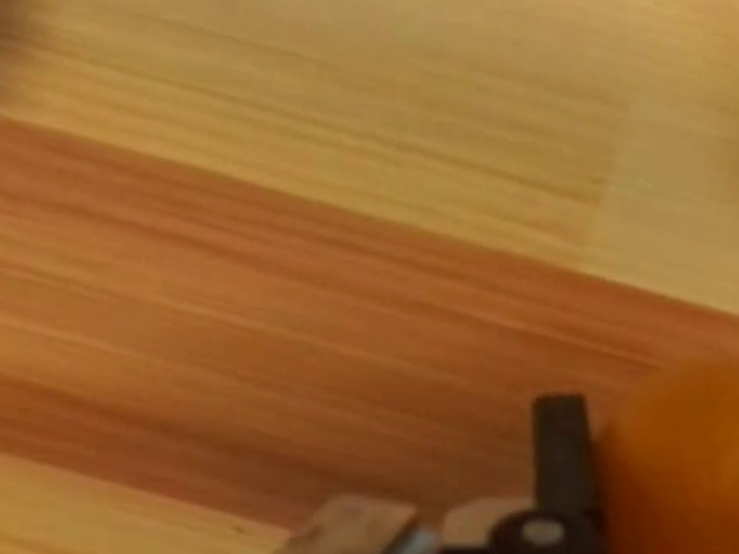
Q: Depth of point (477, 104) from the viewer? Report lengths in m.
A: 0.204 meters.
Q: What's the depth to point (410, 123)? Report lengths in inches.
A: 8.2 inches.
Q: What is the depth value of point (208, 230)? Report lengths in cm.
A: 21.9 centimeters.
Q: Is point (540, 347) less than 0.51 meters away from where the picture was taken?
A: Yep.
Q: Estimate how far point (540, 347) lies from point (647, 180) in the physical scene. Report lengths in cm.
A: 3.5 centimeters.
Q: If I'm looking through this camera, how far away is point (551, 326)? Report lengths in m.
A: 0.210 meters.
